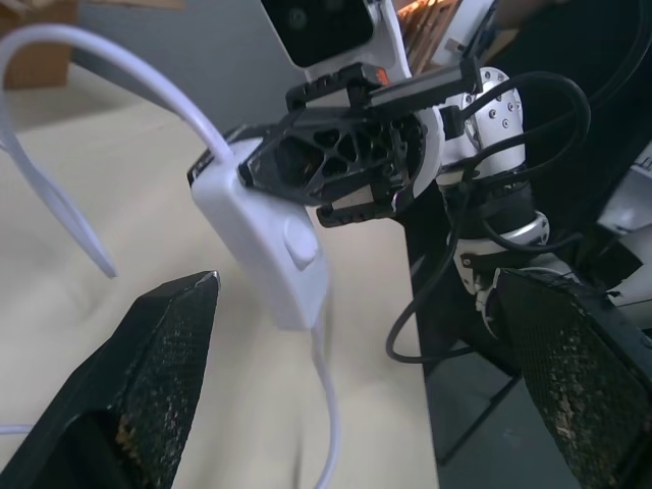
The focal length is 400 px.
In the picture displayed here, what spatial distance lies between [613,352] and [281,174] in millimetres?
80

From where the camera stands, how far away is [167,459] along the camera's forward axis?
0.223 feet

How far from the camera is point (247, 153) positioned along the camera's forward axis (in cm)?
10.0

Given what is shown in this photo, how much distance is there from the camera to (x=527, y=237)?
0.274 metres

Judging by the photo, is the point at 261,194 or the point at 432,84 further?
the point at 432,84

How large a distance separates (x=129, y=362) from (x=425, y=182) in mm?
142

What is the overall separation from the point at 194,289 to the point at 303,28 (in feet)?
0.400

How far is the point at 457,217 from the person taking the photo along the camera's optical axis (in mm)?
279

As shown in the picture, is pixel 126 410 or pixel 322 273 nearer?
pixel 126 410

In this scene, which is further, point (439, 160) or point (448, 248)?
point (448, 248)

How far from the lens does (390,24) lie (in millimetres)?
161

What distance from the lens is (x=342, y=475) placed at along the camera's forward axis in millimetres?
240

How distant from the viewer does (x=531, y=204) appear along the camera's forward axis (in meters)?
0.273

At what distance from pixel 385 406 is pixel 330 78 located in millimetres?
239

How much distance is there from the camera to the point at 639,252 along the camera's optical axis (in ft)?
0.910

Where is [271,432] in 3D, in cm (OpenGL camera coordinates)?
(-3.3, -11.3, -24.2)

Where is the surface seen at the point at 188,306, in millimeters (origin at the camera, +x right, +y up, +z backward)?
(-28, -12, -81)

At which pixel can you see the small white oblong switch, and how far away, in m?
(301,240), 0.113 m
